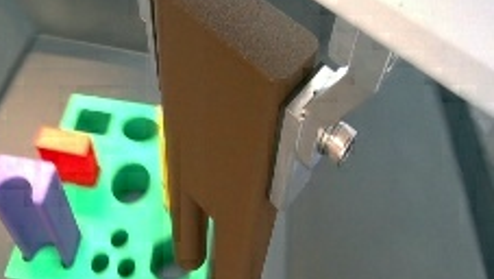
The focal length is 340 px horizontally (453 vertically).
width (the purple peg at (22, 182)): 2.6 in
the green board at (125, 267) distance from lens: 16.0 in
